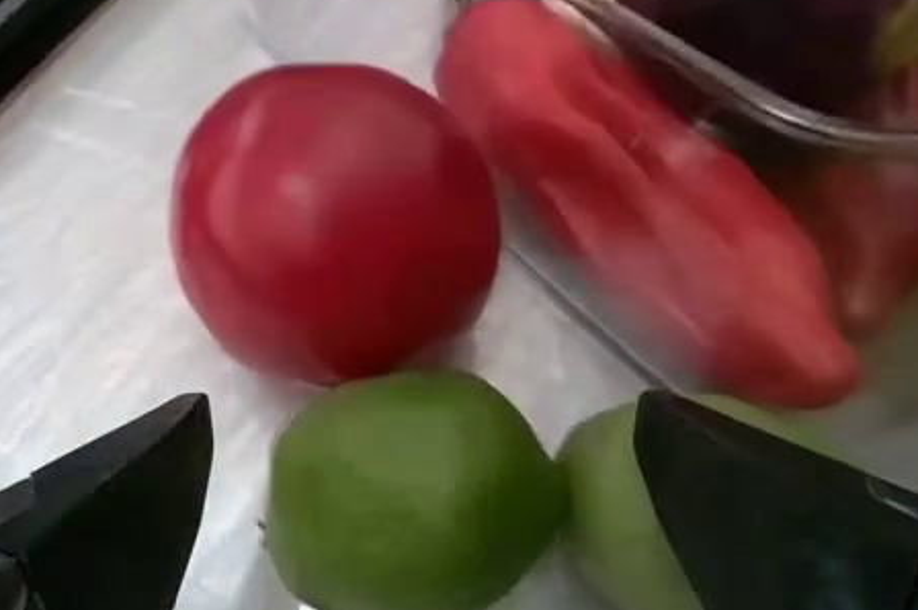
Query: Would the long red pepper @ [644, 195] remain out ahead of the end effector after it moves 4 inches forward?
Result: No.
Query: How far must the jaws travel forward to reach the level of the red tomato-like ball @ [339, 213]? I need it in inches.
Result: 0.8 inches.
Query: Is moving up or moving down in the wrist cam view what aims the gripper at the long red pepper @ [644, 195]?
Result: Up.
